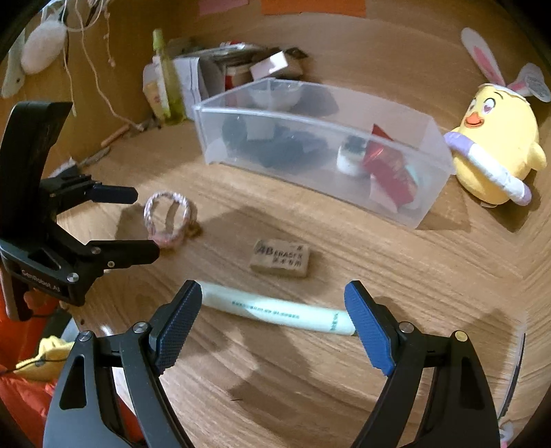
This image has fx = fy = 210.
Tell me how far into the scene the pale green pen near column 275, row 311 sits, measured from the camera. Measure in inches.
4.6in
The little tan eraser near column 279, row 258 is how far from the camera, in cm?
14.5cm
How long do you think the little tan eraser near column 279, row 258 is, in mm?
40mm
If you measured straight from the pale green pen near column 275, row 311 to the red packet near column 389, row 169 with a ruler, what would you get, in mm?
134mm
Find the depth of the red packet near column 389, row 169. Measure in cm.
14.5cm
